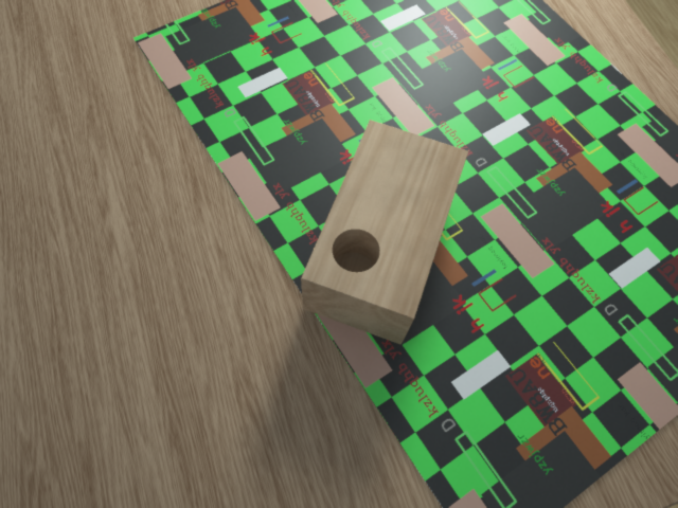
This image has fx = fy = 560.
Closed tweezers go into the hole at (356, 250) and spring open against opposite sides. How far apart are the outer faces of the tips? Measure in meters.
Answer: around 0.037m
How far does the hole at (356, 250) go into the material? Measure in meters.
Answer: around 0.043m
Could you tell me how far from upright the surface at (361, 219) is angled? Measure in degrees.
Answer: around 90 deg
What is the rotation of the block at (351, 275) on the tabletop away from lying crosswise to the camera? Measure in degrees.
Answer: around 70 deg
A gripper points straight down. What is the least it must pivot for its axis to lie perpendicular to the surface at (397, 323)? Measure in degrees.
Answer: around 90 deg
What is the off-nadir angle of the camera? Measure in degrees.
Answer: around 25 deg
